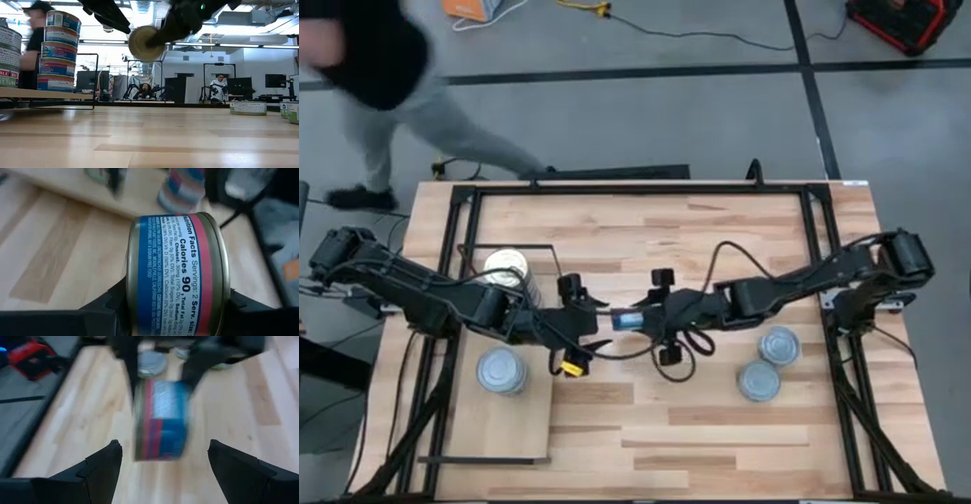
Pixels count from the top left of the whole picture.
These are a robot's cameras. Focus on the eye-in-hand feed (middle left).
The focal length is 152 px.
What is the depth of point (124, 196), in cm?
29.9
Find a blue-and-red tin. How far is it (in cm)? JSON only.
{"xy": [177, 275], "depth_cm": 6.8}
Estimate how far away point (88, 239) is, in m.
0.27
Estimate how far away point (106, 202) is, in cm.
27.5
